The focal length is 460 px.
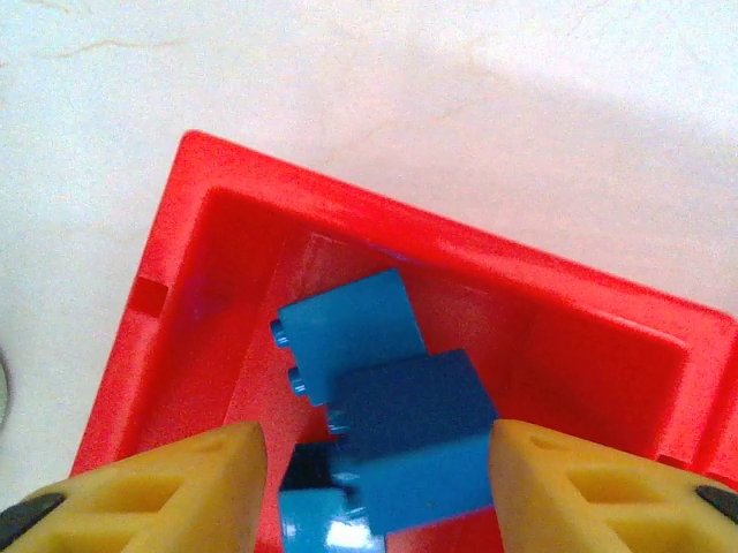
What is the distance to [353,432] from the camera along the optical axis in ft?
0.387

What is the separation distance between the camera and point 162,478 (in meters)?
0.071

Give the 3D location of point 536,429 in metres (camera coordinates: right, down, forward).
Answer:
(0.031, 0.029, 0.085)

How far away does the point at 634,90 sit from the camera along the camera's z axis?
0.548 ft

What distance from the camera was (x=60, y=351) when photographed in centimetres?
17.3

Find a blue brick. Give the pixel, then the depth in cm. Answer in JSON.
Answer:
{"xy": [416, 432], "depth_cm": 11.6}

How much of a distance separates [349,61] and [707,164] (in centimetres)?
13.9

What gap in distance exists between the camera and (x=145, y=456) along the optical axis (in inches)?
2.96

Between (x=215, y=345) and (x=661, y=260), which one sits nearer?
(x=215, y=345)

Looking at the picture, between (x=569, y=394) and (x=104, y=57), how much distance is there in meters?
0.199

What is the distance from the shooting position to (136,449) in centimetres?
10.0

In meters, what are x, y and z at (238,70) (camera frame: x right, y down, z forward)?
(-0.049, -0.077, 0.168)

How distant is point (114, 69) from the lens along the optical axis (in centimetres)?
16.8

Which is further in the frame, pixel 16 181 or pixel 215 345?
pixel 16 181

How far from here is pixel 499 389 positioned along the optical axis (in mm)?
169

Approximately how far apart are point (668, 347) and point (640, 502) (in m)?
0.043

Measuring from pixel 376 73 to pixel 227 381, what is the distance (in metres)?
0.124

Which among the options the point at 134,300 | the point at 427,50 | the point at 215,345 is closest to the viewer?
the point at 134,300
